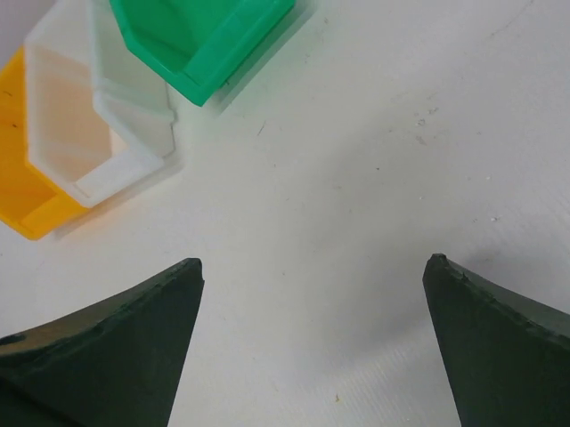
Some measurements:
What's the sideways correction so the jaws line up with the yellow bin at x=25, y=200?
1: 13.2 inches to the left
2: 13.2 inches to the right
1
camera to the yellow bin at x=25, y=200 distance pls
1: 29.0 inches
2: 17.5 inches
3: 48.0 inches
2
